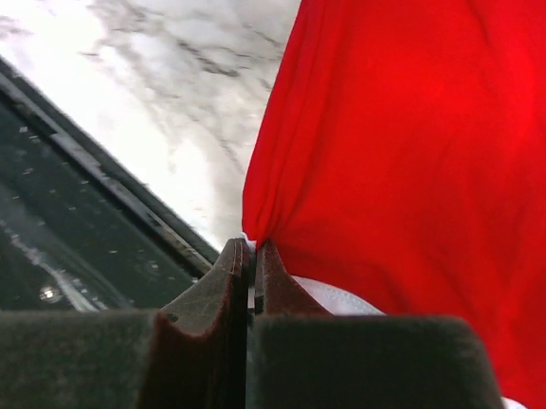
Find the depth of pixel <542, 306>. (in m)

0.141 m.

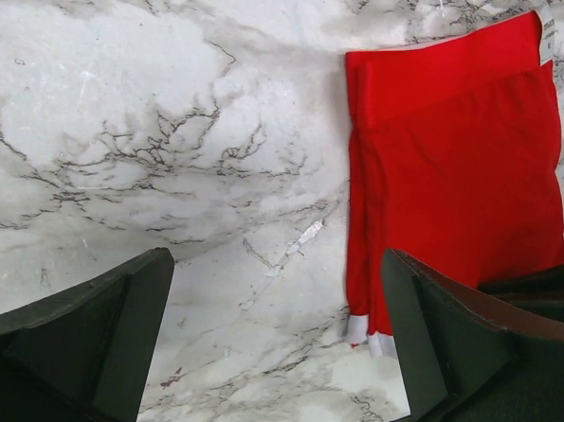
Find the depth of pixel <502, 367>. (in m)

0.063 m.

